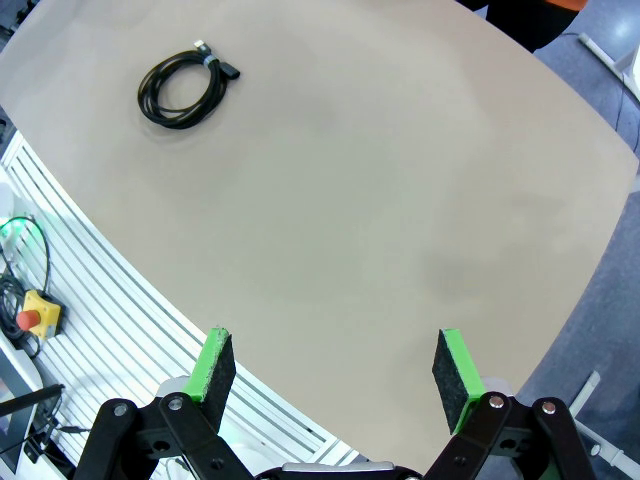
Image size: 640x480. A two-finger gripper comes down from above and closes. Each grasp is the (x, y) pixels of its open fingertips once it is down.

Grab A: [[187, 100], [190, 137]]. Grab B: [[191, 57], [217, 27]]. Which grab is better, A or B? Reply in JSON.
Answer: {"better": "A", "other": "finger_hits_object"}

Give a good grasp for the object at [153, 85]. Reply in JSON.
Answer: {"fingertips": [[145, 126], [170, 102]]}

